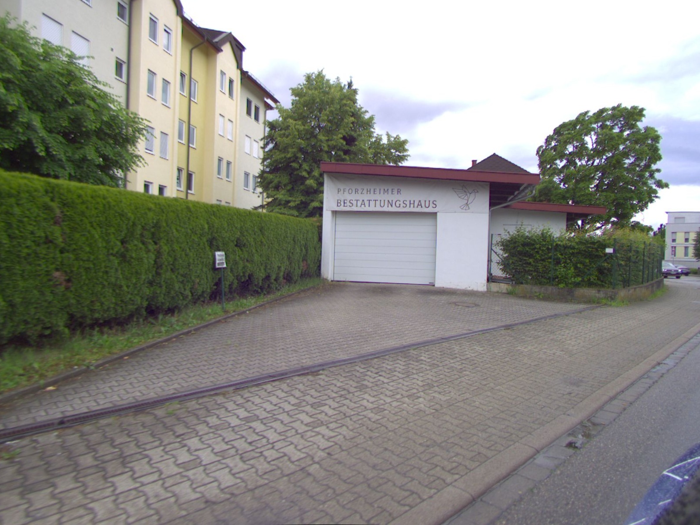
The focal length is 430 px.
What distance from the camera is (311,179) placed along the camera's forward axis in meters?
23.5

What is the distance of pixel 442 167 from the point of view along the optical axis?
14291mm

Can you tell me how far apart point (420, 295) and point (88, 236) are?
922 centimetres

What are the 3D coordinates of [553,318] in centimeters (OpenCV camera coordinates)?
(457, 121, 1006)

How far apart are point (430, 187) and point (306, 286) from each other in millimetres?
5484

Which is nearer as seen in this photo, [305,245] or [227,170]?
[305,245]

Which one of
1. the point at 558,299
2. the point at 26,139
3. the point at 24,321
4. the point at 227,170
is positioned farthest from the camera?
the point at 227,170

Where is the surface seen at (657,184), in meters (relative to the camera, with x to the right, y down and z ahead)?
(20.11, -4.94, 29.53)

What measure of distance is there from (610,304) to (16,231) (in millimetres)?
14210

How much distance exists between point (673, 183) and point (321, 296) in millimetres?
28422

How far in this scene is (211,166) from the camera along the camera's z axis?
2770 centimetres

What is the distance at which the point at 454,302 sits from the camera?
11.5 metres

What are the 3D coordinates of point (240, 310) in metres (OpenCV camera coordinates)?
(-2.15, 0.91, 8.44)

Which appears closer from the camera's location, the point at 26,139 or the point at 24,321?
the point at 24,321

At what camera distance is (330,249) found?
1567 centimetres

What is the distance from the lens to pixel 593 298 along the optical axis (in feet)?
45.8

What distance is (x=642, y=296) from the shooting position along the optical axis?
15545 mm

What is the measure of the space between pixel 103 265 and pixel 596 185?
31.7 metres

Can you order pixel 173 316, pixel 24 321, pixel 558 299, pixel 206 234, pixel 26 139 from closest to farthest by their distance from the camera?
pixel 24 321
pixel 173 316
pixel 206 234
pixel 26 139
pixel 558 299

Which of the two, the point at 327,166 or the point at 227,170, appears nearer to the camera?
the point at 327,166

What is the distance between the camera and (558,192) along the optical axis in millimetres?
26926

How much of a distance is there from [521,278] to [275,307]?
9.10 meters

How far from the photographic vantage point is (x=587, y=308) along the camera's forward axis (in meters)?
11.9
